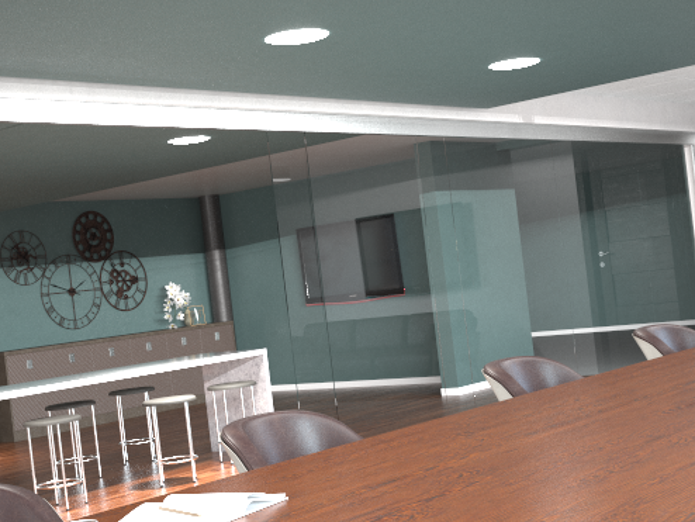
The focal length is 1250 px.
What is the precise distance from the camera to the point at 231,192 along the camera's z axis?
45.1 feet

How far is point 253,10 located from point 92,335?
8812 millimetres

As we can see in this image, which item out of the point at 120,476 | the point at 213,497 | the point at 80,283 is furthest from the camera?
the point at 80,283

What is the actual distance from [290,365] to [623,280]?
17.2ft

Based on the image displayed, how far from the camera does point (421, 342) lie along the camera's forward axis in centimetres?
706

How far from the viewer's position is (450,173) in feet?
24.5

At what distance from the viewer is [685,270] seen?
32.5 feet

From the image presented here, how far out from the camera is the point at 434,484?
2.16 m

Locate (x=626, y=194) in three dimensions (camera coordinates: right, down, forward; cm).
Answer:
(207, -49, 923)

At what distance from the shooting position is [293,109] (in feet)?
20.6

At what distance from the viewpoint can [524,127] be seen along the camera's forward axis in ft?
26.7

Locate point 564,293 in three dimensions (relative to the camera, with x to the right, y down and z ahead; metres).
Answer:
(1.46, 0.22, 8.38)

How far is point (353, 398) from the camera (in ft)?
21.5

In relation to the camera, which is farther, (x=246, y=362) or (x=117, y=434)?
(x=117, y=434)

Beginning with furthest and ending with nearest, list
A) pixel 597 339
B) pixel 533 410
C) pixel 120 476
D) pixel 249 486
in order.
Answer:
pixel 597 339 > pixel 120 476 > pixel 533 410 > pixel 249 486

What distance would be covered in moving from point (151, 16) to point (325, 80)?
5.90 feet

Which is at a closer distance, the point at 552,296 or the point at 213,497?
the point at 213,497

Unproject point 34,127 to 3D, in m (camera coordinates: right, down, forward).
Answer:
(-1.57, -0.67, 6.29)

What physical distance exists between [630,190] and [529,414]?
21.6 ft

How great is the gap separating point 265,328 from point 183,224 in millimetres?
1457

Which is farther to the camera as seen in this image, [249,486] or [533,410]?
[533,410]

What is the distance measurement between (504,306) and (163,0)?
167 inches

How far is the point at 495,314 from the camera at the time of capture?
7692mm
